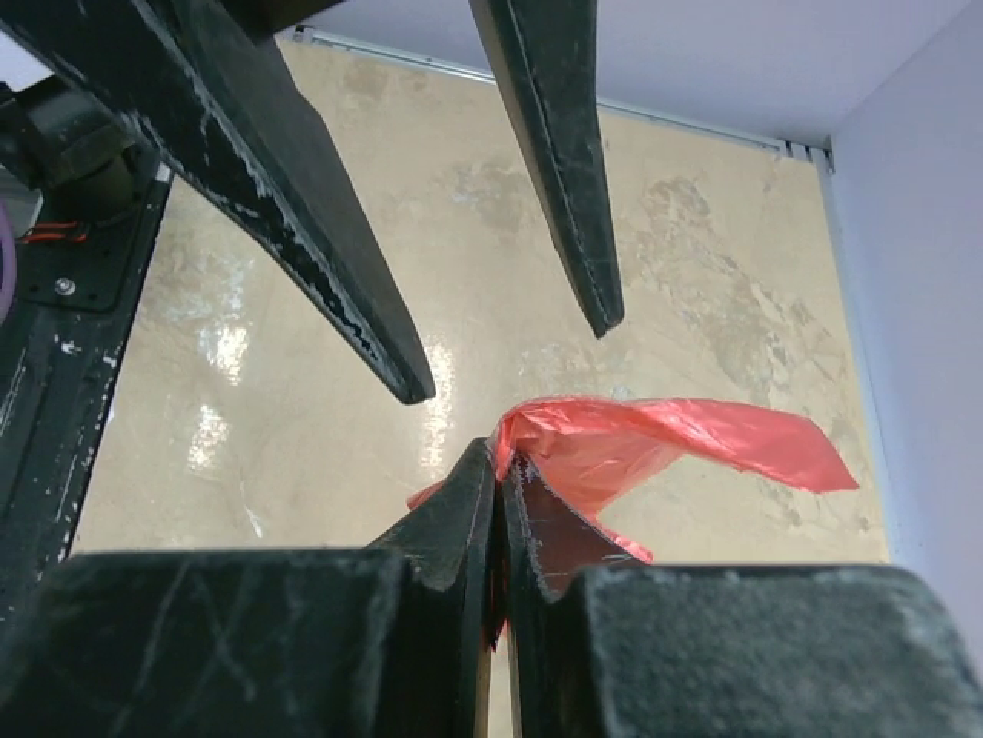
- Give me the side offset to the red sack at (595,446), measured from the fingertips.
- About 0.8 in to the right.
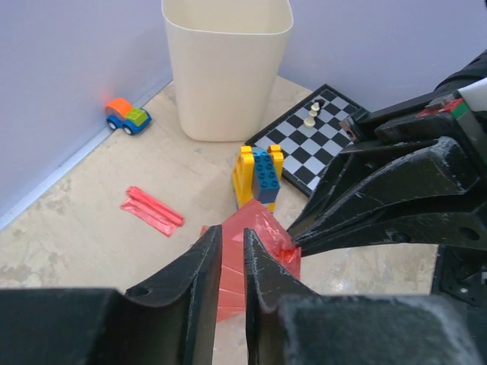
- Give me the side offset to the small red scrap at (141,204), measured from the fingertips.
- About 7.5 in to the left.
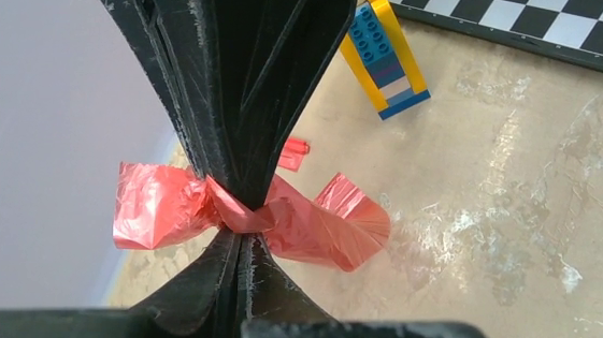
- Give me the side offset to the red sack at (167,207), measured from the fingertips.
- About 1.0 in to the left.
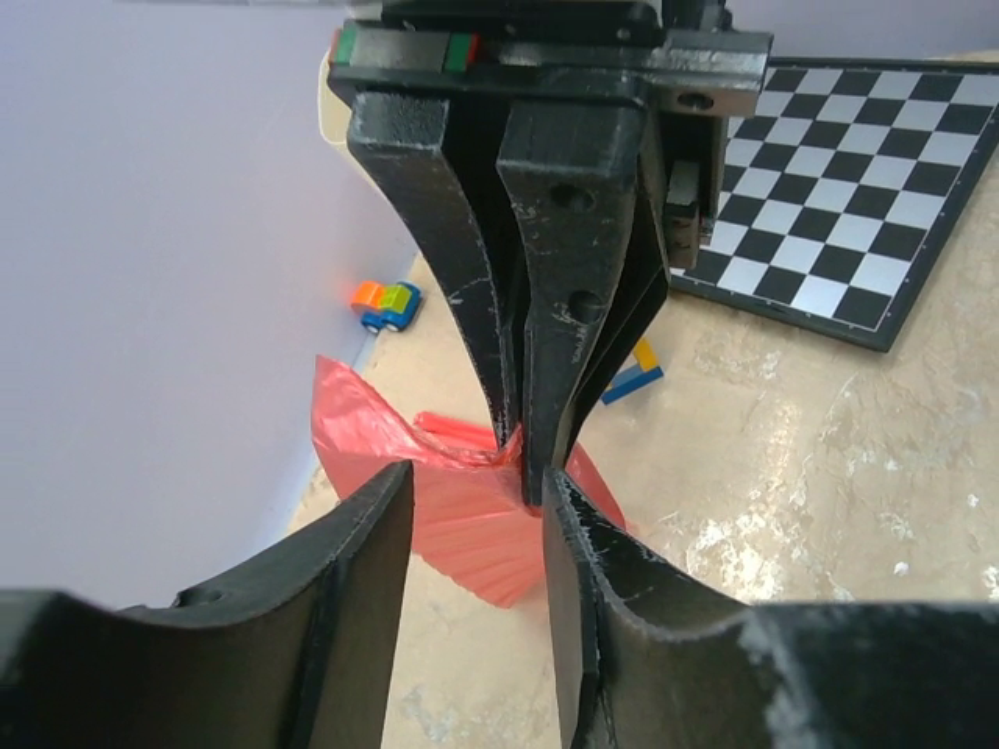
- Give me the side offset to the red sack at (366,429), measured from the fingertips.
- About 1.4 in to the left.
